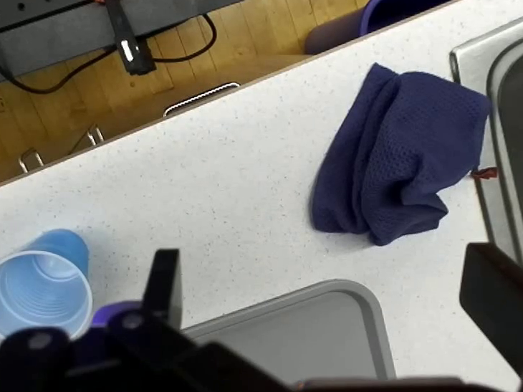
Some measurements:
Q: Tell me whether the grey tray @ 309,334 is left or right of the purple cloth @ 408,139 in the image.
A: left
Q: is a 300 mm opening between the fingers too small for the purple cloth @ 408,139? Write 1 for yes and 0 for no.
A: 0
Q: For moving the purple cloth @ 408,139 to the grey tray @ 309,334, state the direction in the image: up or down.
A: down
